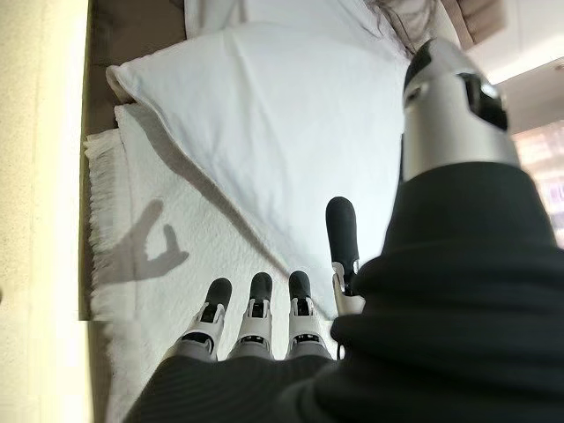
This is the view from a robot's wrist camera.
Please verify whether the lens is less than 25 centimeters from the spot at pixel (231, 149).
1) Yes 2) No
2
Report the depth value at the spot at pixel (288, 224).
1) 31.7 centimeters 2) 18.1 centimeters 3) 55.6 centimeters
1
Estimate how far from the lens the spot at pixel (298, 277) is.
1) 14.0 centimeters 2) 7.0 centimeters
1
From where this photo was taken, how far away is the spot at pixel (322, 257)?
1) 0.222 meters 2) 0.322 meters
2
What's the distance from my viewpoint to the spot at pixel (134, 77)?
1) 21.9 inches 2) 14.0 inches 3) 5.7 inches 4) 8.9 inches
2
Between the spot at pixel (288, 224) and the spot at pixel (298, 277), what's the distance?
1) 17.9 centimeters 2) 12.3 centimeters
1
